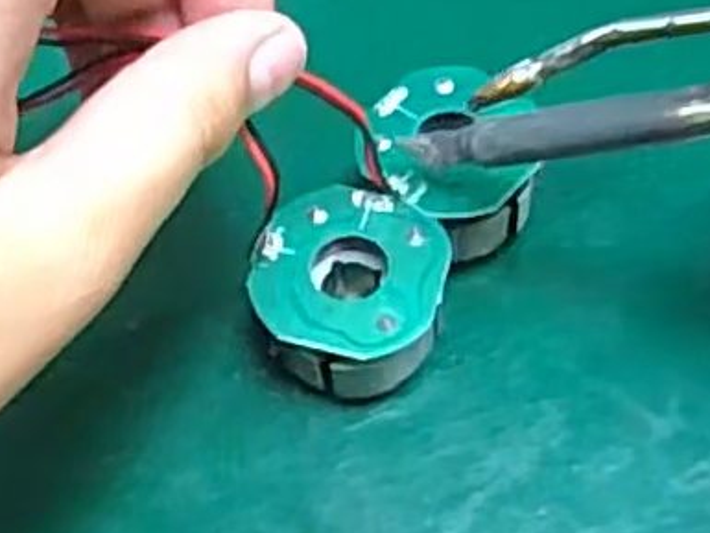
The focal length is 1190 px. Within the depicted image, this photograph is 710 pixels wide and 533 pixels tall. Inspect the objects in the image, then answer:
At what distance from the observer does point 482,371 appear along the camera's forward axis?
0.203m

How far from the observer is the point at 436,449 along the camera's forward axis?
0.646 feet

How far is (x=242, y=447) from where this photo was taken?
200 millimetres

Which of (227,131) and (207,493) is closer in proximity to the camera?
(227,131)

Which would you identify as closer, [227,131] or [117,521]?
[227,131]

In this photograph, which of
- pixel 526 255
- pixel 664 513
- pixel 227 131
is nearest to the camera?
pixel 227 131

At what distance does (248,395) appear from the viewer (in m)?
0.205

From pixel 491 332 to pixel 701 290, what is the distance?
3.9 centimetres

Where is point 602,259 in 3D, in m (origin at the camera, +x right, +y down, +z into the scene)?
(0.045, -0.001, 0.216)

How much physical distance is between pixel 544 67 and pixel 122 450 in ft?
0.308

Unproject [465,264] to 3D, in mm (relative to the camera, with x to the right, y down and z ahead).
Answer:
(20, 0, 212)

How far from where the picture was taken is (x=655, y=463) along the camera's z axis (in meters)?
0.192

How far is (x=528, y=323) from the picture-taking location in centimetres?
20.8

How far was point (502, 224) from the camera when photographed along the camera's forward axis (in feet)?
0.684

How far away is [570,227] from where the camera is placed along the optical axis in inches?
8.59

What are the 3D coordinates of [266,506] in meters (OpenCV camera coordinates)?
(-0.014, 0.038, 0.194)

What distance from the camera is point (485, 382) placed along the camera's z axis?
20.2cm

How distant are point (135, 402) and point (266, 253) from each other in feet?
0.120

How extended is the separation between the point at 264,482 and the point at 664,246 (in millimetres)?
83

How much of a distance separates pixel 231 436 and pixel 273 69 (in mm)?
69

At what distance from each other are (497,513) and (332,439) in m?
0.029

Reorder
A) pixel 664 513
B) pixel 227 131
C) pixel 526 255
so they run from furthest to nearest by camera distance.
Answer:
pixel 526 255, pixel 664 513, pixel 227 131

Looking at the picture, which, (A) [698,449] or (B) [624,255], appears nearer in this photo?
(A) [698,449]
